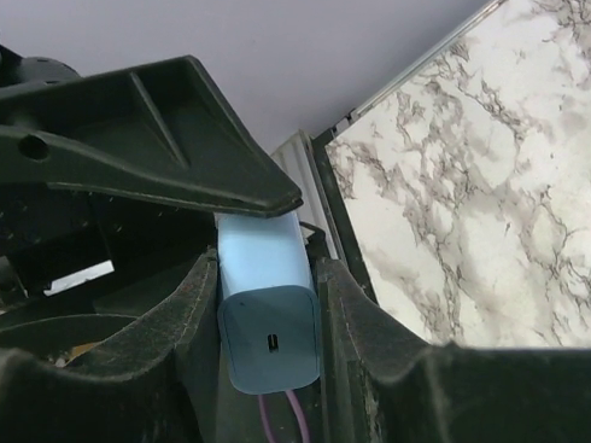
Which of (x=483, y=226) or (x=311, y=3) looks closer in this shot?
(x=483, y=226)

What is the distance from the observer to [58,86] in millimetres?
153

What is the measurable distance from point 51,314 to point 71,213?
40mm

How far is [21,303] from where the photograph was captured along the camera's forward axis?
7.55 inches

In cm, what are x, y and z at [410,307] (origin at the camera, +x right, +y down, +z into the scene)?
(12.7, 9.4, 52.2)

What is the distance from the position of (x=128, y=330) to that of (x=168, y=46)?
578 millimetres

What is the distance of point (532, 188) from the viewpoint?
1.545ft

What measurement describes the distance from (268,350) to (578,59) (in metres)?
0.508

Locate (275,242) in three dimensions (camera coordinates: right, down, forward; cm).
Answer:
(-0.6, 0.6, 13.2)

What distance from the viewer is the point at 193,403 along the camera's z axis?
77mm

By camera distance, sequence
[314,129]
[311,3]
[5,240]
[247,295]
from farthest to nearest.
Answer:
[314,129], [311,3], [5,240], [247,295]

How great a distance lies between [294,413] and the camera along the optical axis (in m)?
0.574

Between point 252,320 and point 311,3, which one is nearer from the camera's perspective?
point 252,320

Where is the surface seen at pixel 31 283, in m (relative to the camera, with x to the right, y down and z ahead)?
(-0.111, 0.026, 0.200)

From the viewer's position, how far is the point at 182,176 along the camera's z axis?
13.7cm

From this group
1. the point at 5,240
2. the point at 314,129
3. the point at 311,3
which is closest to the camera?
the point at 5,240

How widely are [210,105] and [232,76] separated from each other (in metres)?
0.516

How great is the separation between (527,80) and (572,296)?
24.4cm

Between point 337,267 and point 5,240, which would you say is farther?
point 5,240

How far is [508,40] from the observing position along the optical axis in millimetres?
548

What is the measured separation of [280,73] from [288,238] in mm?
570

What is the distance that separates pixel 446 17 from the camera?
25.08 inches

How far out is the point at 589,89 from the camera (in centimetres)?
46.3
